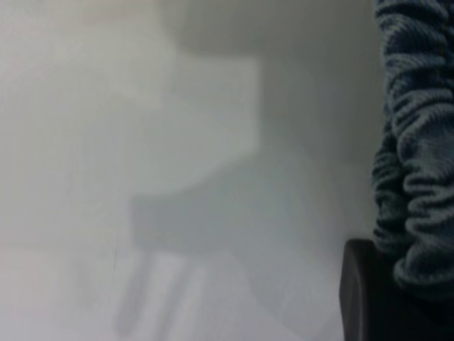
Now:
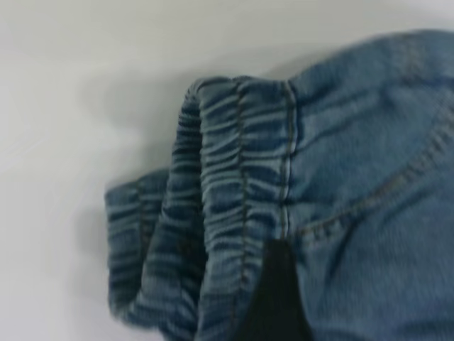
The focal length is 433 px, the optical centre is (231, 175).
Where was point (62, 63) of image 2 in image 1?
out of view
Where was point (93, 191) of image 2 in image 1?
out of view
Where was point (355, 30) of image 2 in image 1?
out of view
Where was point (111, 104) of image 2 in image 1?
out of view
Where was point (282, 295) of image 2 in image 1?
on the gripper
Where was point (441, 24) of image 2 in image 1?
out of view
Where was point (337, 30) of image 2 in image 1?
out of view
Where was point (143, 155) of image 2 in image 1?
out of view
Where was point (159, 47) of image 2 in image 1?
out of view
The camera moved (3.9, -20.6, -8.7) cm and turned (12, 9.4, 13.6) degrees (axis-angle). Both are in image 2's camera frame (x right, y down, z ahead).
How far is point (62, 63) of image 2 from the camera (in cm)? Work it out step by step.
In image 1: out of view, so can't triangulate
Estimated depth ≈ 22.8 cm
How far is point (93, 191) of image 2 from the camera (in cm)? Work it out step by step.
In image 1: out of view, so can't triangulate
Estimated depth ≈ 23.4 cm
